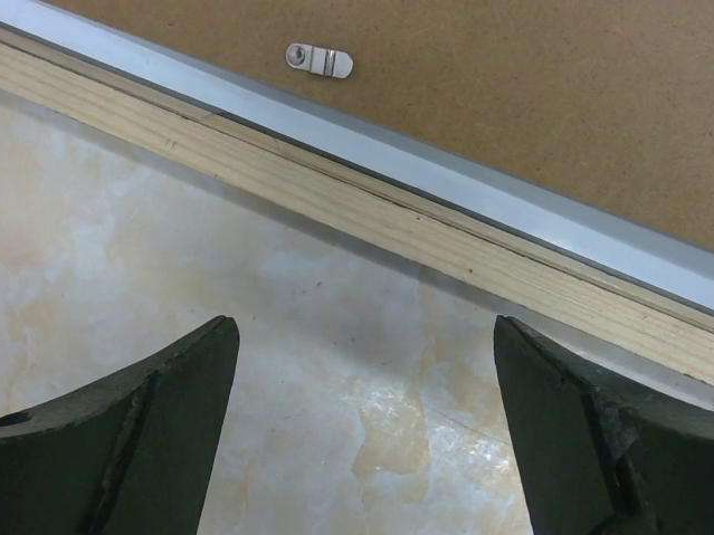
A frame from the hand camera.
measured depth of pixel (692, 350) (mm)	146
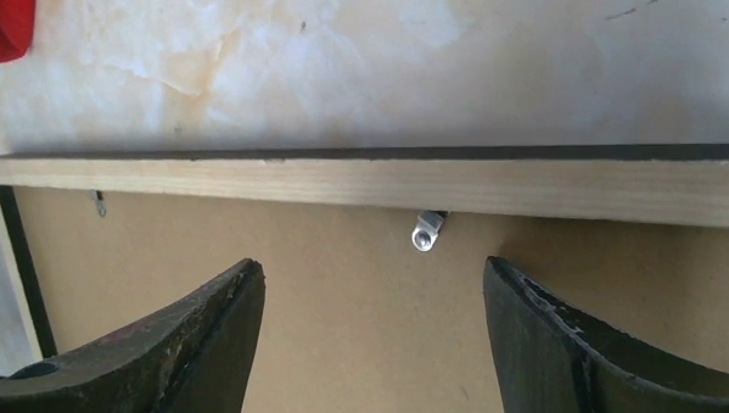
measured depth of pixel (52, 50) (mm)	281
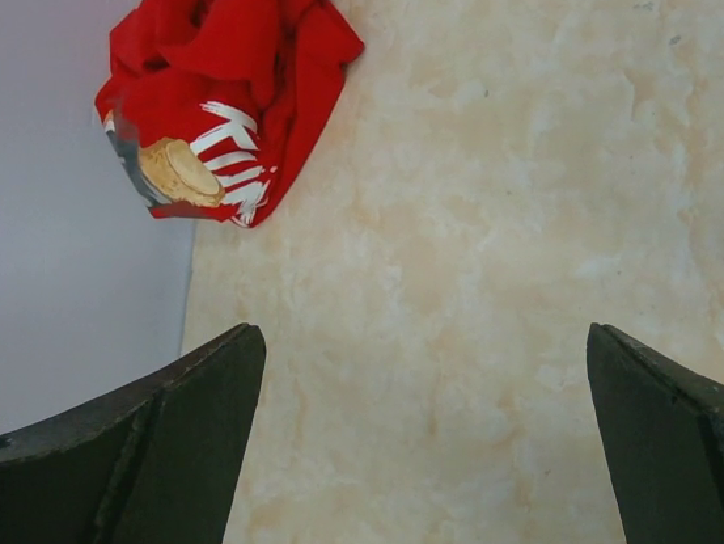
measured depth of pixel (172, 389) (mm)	103
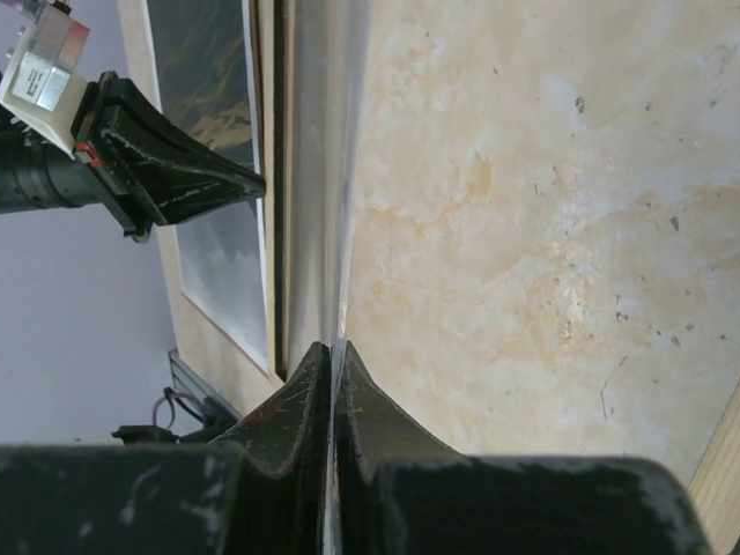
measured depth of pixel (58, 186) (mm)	337
